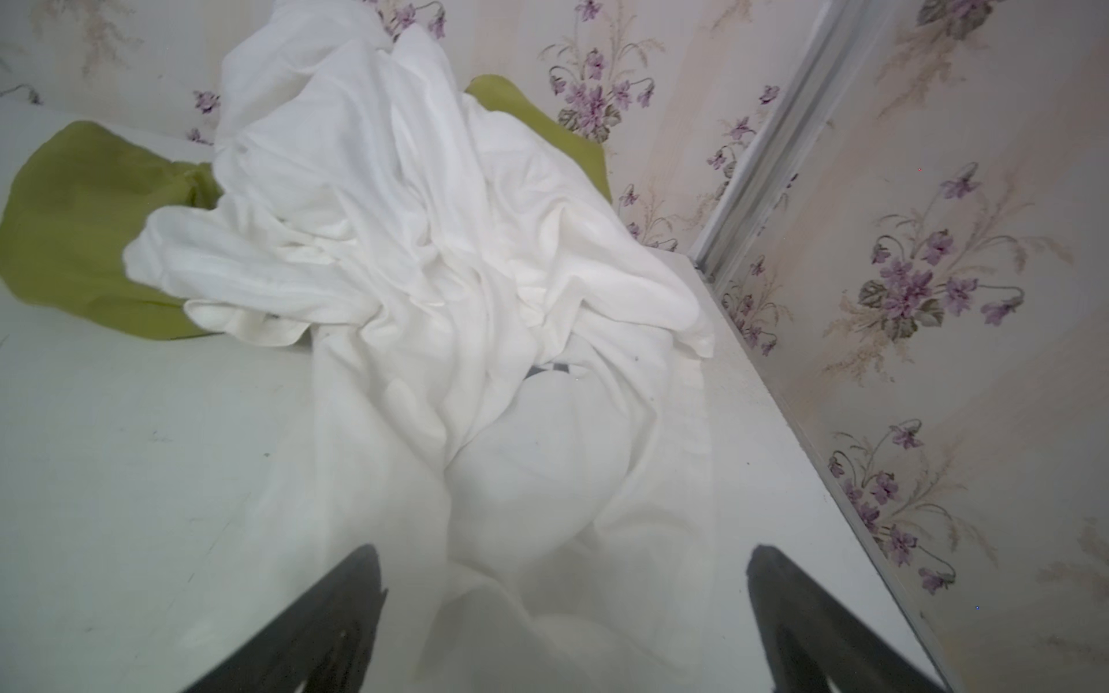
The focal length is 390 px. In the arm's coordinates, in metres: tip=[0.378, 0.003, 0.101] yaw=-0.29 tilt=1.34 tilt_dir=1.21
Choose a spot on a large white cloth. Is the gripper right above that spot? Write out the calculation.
Large white cloth: at (406, 229)
Spot straight below the gripper: (499, 663)
Offset right in the picture ≈ -0.082 m
Offset up in the picture ≈ 0.170 m
Picture right, in the arm's axes = (cos(yaw), sin(yaw)) = (cos(-0.29), sin(-0.29)) = (0.958, -0.286)
Picture up, in the arm's axes = (-sin(yaw), cos(yaw)) = (0.286, 0.958)
Move = offset right × picture right + offset up × picture up = -0.082 × (0.958, -0.286) + 0.170 × (0.286, 0.958) = (-0.030, 0.186) m
Target = tip + move = (0.378, 0.003) + (-0.030, 0.186) = (0.348, 0.189) m
Length of the move = √((-0.030)² + 0.186²) = 0.188 m
Lined up (within 0.02 m)? 0.188 ≥ 0.02, so no
